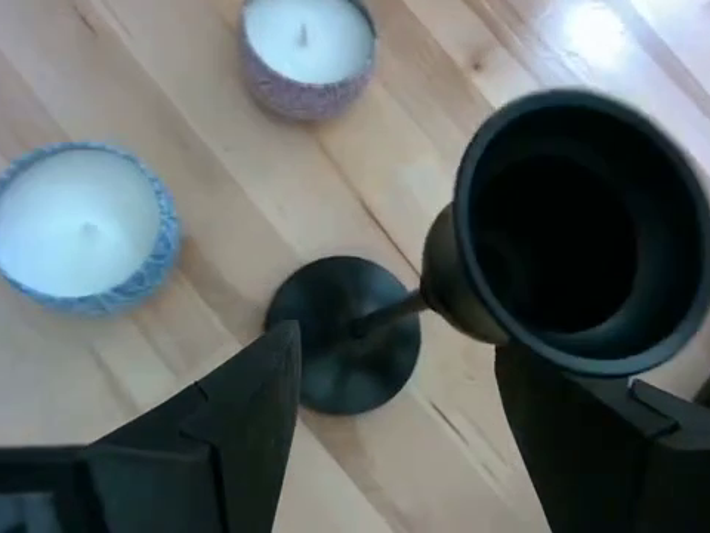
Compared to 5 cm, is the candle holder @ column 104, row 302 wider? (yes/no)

yes

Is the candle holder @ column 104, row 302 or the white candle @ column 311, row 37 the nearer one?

candle holder

